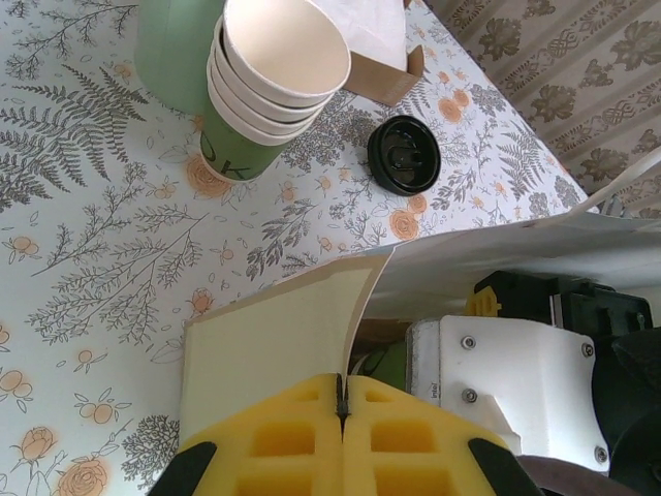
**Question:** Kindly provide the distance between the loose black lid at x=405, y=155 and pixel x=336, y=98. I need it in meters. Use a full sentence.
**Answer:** Pixel x=336, y=98 lies at a distance from the loose black lid at x=405, y=155 of about 0.107 m.

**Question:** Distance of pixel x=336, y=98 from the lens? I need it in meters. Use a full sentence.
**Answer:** From the lens, pixel x=336, y=98 is about 0.478 m away.

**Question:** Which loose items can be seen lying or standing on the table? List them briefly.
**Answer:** Stacked paper cups, black lid, brown cardboard

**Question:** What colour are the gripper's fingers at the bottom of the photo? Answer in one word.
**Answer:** Yellow

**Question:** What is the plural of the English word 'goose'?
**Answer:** The plural of 'goose' is 'geese'.

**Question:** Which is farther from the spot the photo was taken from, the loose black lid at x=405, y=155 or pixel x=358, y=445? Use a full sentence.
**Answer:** Comparing pixel x=358, y=445 and the loose black lid at x=405, y=155, the more distant object is the loose black lid at x=405, y=155.

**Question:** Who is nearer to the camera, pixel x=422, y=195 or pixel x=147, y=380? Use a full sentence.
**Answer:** Between pixel x=422, y=195 and pixel x=147, y=380, the one more in the foreground is pixel x=147, y=380.

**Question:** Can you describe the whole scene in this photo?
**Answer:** A table covered with a floral and fern-patterned cloth holds a stack of paper cups, a round black lid and a piece of brown cardboard with something white by it. Yellow gripper fingers reach in from the bottom edge next to a cream-coloured sheet or flap. White and black machine parts are visible at the lower right.

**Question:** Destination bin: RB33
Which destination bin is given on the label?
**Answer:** The destination bin is RB33.

